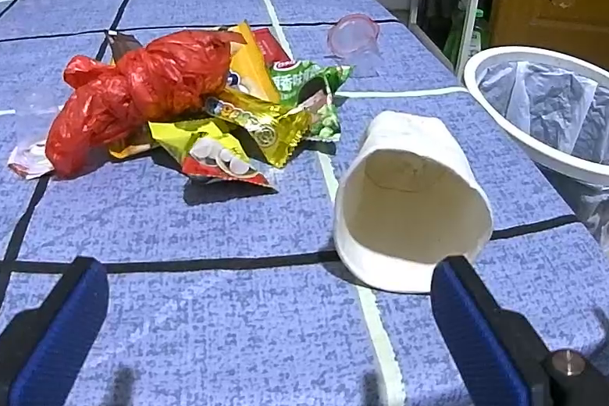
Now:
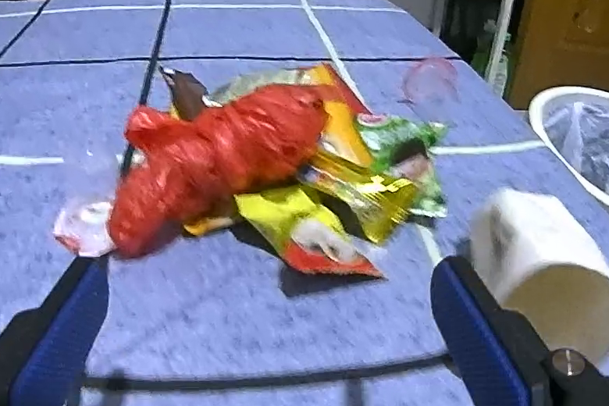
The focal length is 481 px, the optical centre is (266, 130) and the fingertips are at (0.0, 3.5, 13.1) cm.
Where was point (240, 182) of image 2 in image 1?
[150, 110]
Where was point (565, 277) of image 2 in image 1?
[429, 185]
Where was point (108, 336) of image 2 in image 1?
[37, 233]
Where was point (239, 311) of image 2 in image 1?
[145, 214]
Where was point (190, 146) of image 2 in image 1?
[110, 81]
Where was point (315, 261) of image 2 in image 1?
[207, 170]
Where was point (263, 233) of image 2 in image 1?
[172, 153]
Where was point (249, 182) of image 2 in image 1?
[159, 110]
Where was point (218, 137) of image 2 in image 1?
[130, 73]
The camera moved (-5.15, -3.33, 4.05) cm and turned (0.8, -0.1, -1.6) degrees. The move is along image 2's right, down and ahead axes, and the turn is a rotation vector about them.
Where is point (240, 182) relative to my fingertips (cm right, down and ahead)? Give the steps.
In image 1: (150, 110)
Lens distortion: small
Corrected for the turn = (150, 110) rotated by (-0.8, 0.1, 1.6) degrees = (151, 114)
Disparity in x = 151 - 240 = -89 px
Pixels from centre = 151 - 266 = -115 px
Depth = (focal length * move right - pixels from centre * move ahead) / disparity = (481 * (-5.15) - (-115) * 4.05) / (-89) = (-2477.15 - (-465.75)) / (-89) = -2011.4 / (-89) = 22.6 cm
Right of the camera = (x - centre x) * depth / focal length = (240 - 266) * 22.6 / 481 = -1.2 cm
Down from the camera = (y - centre y) * depth / focal length = (182 - 130) * 22.6 / 481 = 2.4 cm
From the fingertips = (right, down, depth) - fingertips = (-1.2, 2.4, 22.6) - (0.0, 3.5, 13.1) = (-1.2, -1.1, 9.5) cm
Between the fingers? no
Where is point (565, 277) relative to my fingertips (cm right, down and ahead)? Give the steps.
In image 1: (429, 185)
Lens distortion: too large to triangulate
Depth ≈ 13.8 cm
Right of the camera ≈ 10.4 cm
Down from the camera ≈ 5.1 cm
From the fingertips = (right, down, depth) - fingertips = (10.4, 5.1, 13.8) - (0.0, 3.5, 13.1) = (10.4, 1.6, 0.7) cm
Between the fingers? no
